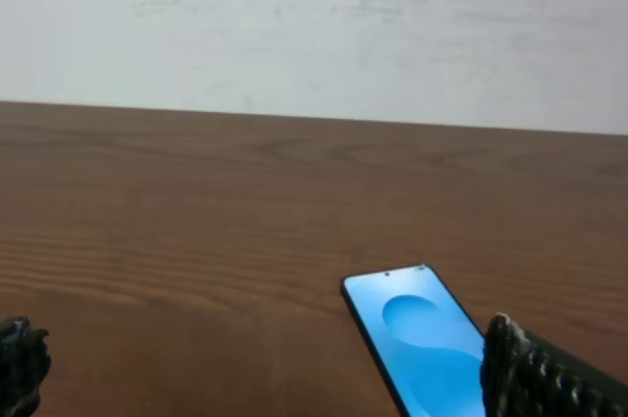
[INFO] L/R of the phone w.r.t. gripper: right
